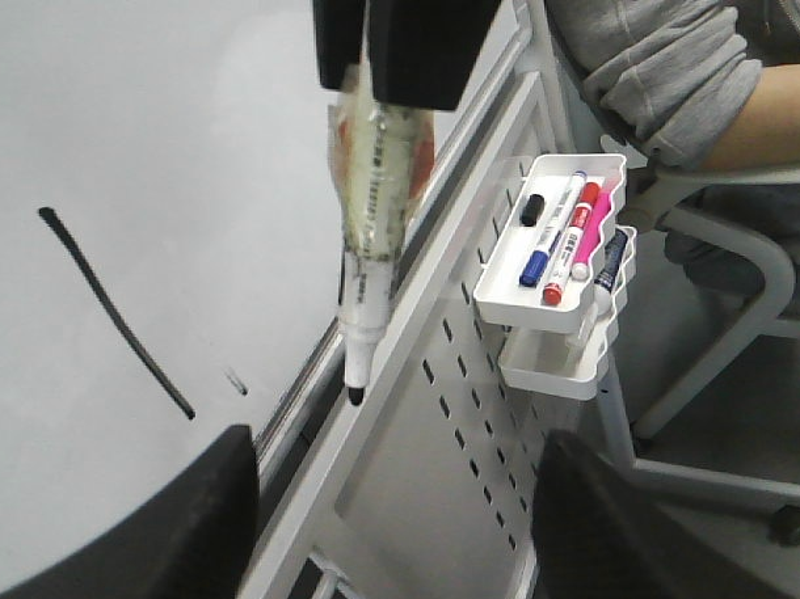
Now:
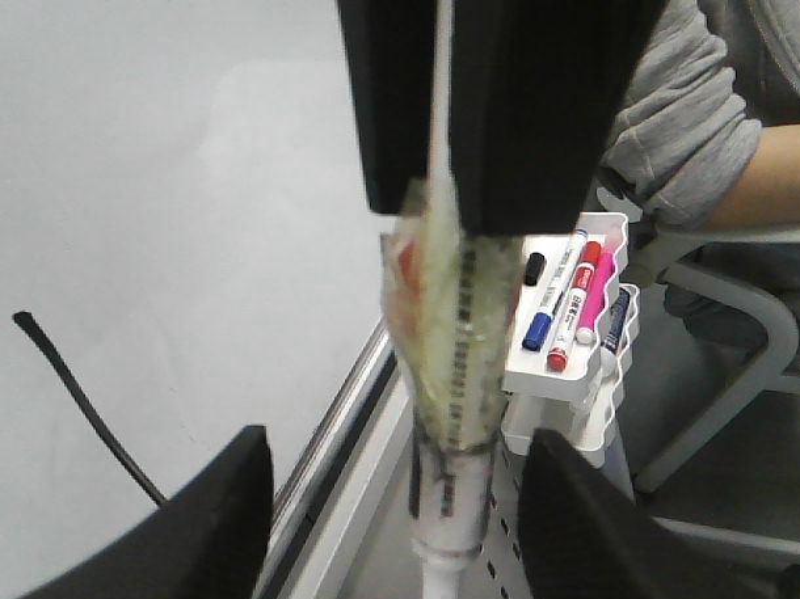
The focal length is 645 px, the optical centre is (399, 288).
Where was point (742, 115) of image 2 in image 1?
[743, 55]
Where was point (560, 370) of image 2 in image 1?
[555, 303]
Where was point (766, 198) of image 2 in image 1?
[764, 138]
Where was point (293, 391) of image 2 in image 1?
[294, 305]
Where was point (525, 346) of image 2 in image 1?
[522, 282]
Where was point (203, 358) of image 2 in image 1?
[210, 266]
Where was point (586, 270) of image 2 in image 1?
[584, 210]
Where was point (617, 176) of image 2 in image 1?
[618, 118]
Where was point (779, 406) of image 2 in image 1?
[778, 356]
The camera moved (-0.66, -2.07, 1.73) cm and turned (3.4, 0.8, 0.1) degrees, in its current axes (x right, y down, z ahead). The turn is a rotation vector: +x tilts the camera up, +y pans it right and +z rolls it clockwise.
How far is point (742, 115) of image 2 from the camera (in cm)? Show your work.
Match in image 1: (743, 55)
Lens distortion: small
Without the rotation = (743, 55) rotated by (-3.4, -0.8, -0.1) degrees = (725, 98)
Parallax in x = 725 − 742 = -17 px
Pixels from centre = 725 − 399 = 326 px
Depth = (focal length × move right − pixels from centre × move ahead) / parallax = (645 × (-0.66) − 326 × 1.73) / (-17) = (-425.7 − 563.98) / (-17) = -989.68 / (-17) = 58.2 cm
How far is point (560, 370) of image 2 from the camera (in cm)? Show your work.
Match in image 1: (555, 303)
Lens distortion: small
Without the rotation = (555, 303) rotated by (-3.4, -0.8, -0.1) degrees = (546, 341)
Parallax in y = 341 − 370 = -29 px
Pixels from centre = 341 − 288 = 53 px
Depth = (focal length × move down − pixels from centre × move ahead) / parallax = (645 × (-2.07) − 53 × 1.73) / (-29) = (-1335.15 − 91.69) / (-29) = -1426.84 / (-29) = 49.2 cm
